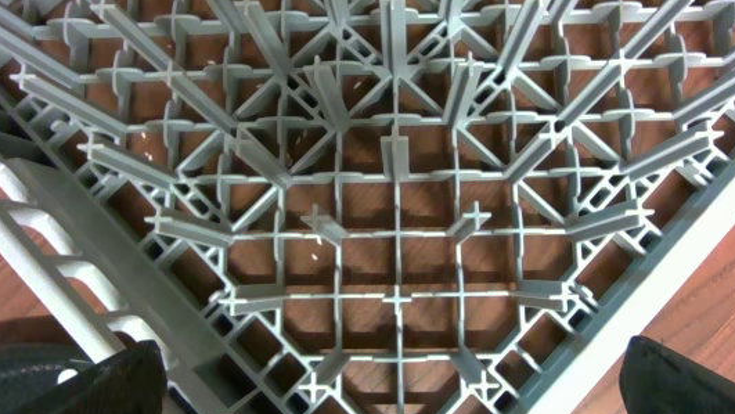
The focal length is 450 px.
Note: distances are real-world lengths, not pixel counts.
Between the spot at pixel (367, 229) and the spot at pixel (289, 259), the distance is 2.2 in.
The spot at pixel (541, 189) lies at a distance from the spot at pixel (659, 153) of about 2.9 in.
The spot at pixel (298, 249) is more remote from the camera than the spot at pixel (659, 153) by 2.6 in.
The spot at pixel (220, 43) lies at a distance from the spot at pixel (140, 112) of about 2.9 in.
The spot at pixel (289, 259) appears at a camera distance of 11.8 in.
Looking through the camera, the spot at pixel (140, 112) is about 12.7 in away.
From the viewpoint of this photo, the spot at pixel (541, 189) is 11.4 in away.
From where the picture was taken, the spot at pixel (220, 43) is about 12.8 in away.
